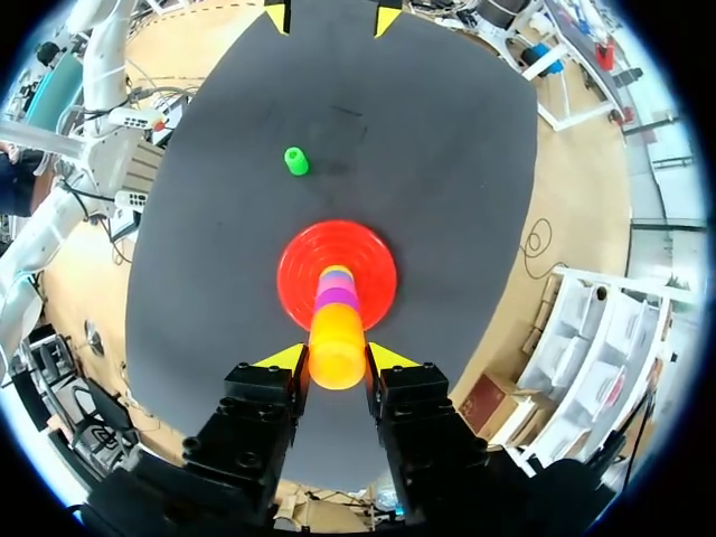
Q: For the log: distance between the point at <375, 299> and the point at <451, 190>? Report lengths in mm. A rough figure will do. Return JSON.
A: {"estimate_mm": 207}
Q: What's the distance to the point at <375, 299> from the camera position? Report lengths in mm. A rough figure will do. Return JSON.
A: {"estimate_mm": 330}
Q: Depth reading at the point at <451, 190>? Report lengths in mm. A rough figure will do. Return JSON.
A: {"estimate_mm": 336}
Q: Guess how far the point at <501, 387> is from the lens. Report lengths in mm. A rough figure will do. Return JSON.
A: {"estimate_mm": 973}
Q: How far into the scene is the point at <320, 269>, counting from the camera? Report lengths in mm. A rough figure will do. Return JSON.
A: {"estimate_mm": 323}
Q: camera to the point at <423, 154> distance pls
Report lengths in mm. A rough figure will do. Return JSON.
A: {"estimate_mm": 331}
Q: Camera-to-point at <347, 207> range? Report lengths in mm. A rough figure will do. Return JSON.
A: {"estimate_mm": 337}
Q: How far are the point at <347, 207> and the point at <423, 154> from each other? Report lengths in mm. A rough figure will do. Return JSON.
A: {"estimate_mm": 149}
